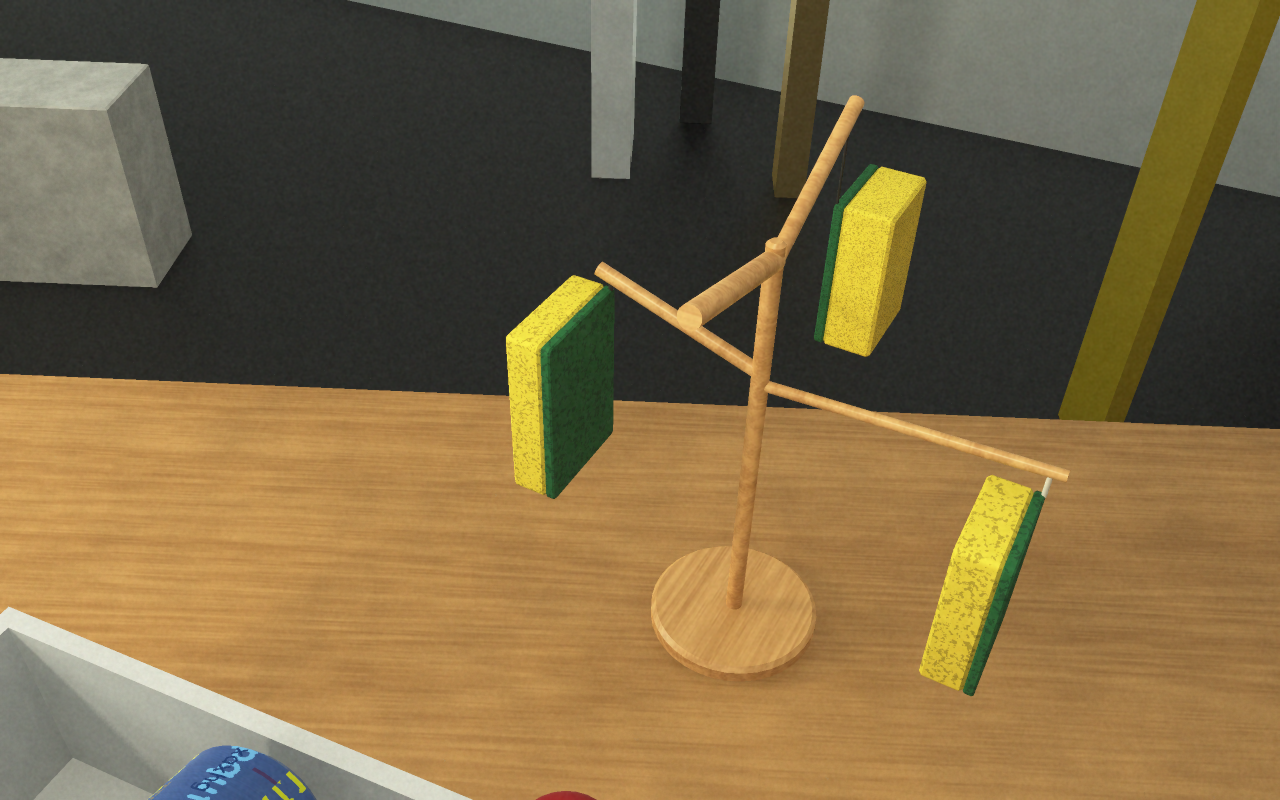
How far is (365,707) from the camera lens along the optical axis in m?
0.703

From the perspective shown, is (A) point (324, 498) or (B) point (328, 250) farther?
(B) point (328, 250)

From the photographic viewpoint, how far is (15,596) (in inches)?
30.07

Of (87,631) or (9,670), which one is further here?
(87,631)

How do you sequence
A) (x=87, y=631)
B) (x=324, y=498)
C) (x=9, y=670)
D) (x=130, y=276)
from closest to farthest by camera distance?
(x=9, y=670) → (x=87, y=631) → (x=324, y=498) → (x=130, y=276)

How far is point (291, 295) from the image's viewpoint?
265.3 cm

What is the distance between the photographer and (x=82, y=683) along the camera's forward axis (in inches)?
23.52

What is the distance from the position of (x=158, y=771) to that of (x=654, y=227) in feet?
7.930

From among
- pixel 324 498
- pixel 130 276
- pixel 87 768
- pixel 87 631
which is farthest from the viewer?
pixel 130 276

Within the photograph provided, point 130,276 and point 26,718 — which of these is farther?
point 130,276

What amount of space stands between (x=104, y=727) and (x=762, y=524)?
44.6 centimetres

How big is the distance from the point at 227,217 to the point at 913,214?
8.415 feet

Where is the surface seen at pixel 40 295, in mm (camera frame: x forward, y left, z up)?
(2627, 1381, 241)

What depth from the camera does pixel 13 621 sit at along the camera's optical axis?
23.49 inches

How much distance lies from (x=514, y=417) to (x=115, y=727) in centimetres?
27.1

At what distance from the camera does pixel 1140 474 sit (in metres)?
0.888

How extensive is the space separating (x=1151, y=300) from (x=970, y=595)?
1589 millimetres

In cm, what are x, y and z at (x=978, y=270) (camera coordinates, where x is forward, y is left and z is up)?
(281.5, -83.6, 32.0)

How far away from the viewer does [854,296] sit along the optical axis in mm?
691

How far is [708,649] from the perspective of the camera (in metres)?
0.727

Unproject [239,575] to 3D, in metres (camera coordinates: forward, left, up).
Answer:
(0.783, 0.275, -0.121)

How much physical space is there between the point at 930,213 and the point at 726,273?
25.35 inches

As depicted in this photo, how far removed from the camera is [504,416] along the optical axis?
922 mm
